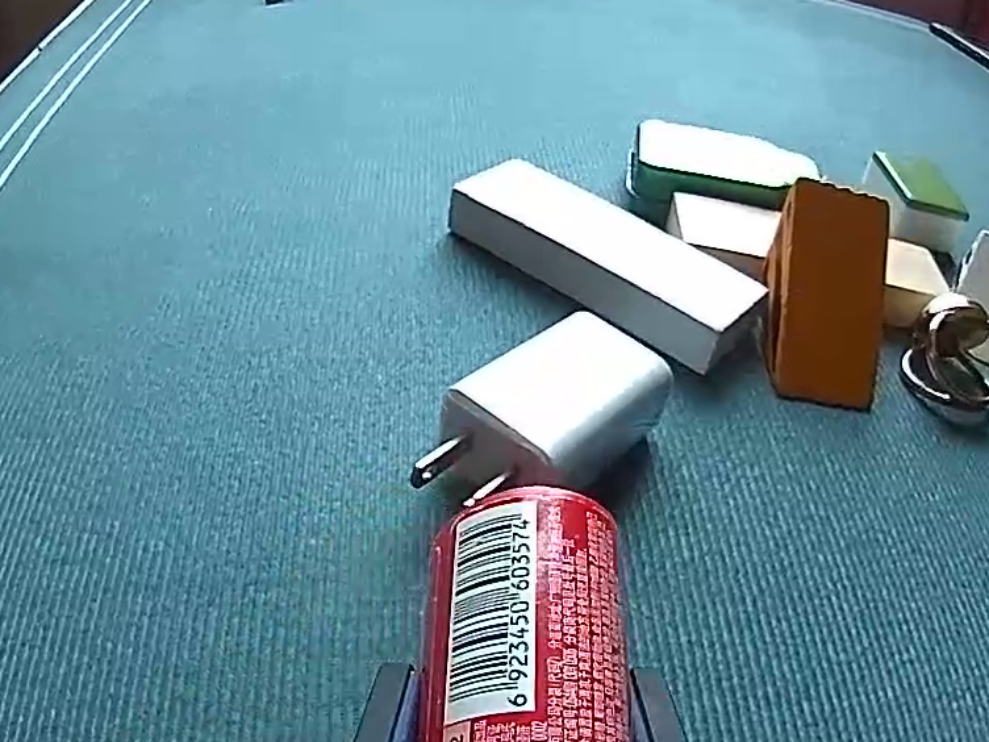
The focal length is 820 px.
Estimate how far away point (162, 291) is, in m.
0.209
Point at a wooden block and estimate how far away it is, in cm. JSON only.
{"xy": [830, 234], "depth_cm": 20.0}
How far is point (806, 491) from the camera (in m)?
0.184
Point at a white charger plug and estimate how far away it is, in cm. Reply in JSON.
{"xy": [567, 400], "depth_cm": 16.2}
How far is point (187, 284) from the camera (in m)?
0.212
